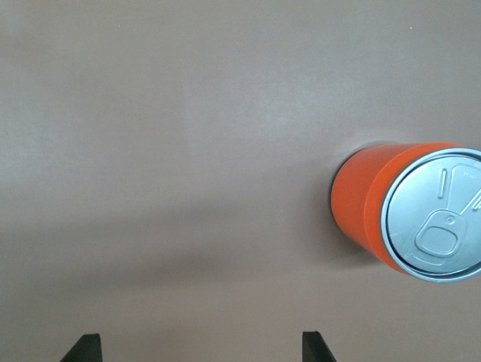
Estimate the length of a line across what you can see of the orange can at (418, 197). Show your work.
Actual size ≈ 16.8 cm
Edges: (418, 144), (418, 276)
Apparent size = 276 - 144 = 132 px
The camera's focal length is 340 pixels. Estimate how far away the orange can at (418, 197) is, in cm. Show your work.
Depth = focal length × actual size / apparent size = 340 × 16.8 / 132 = 43.3 cm
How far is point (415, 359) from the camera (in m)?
0.67
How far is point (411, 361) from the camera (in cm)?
67.0
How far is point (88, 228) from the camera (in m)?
0.64
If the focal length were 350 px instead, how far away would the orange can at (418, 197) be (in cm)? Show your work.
Depth = focal length × actual size / apparent size = 350 × 16.8 / 132 = 44.5 cm
